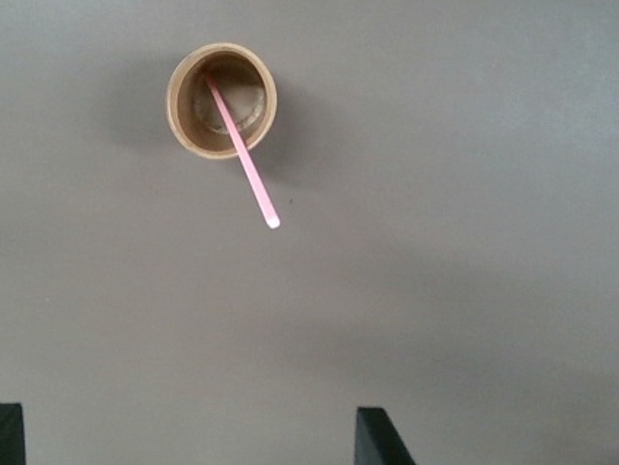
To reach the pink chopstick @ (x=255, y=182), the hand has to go right.
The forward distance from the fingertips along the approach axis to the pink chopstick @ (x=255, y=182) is 23.9 cm.
